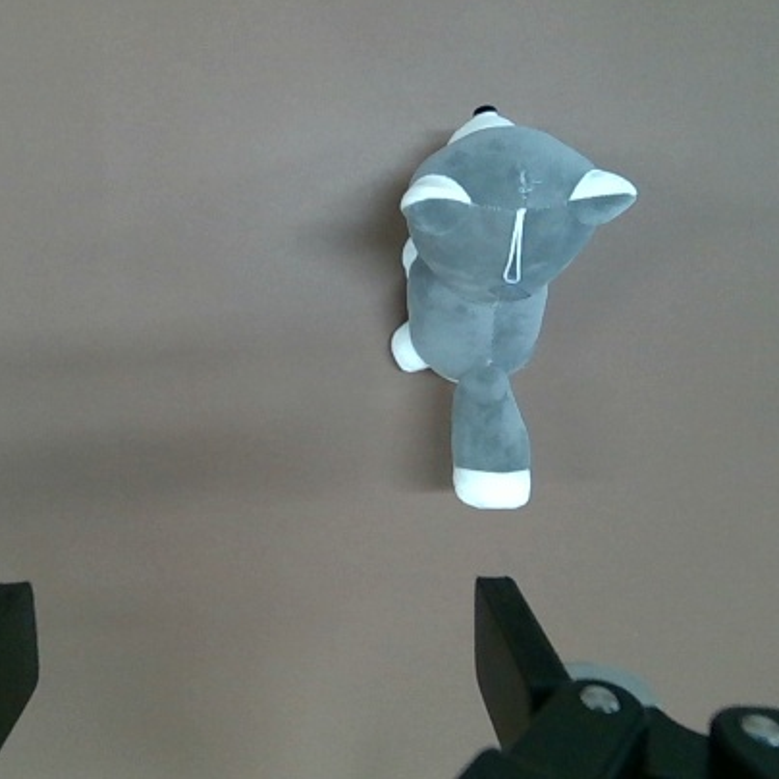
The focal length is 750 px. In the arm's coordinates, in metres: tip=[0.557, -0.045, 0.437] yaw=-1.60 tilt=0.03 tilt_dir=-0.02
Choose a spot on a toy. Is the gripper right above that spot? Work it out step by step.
Toy: pixel (504, 205)
Going straight down, the gripper lands at: (286, 346)
Gap right in the picture ≈ 0.132 m
Gap up in the picture ≈ 0.102 m
Picture right, in the arm's axes = (cos(yaw), sin(yaw)) = (cos(-1.60), sin(-1.60)) = (-0.029, -1.000)
Picture up, in the arm's axes = (-sin(yaw), cos(yaw)) = (1.000, -0.029)
Move = gap right × picture right + gap up × picture up = 0.132 × (-0.029, -1.000) + 0.102 × (1.000, -0.029) = (0.098, -0.135) m
Goal = tip + move = (0.557, -0.045) + (0.098, -0.135) = (0.655, -0.180) m
Length of the move = √(0.098² + (-0.135)²) = 0.167 m
Lined up (within 0.02 m)? 0.167 ≥ 0.02, so no
